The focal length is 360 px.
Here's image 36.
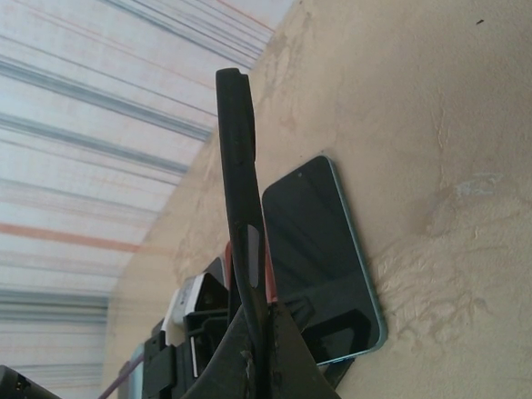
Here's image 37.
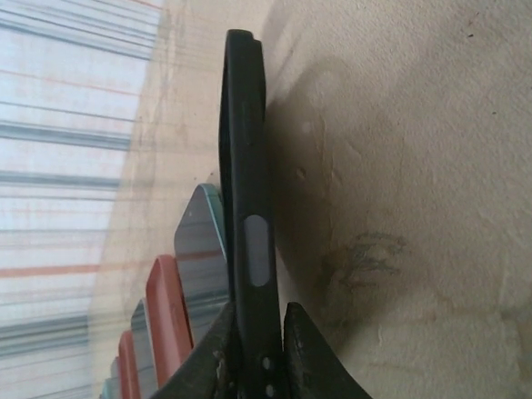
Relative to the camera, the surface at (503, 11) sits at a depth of 8.2 centimetres.
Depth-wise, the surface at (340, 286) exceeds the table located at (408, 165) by 2.3 centimetres.
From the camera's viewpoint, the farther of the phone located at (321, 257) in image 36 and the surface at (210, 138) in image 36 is the surface at (210, 138) in image 36.
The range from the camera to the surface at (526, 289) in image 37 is 7.7 centimetres.
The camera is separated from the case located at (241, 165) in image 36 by 10.2 centimetres.
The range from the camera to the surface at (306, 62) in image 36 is 34.8 centimetres.
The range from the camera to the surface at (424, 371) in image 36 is 18.8 centimetres.
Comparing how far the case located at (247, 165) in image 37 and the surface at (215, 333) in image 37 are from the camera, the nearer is the surface at (215, 333) in image 37.
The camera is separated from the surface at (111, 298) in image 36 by 87.4 centimetres.
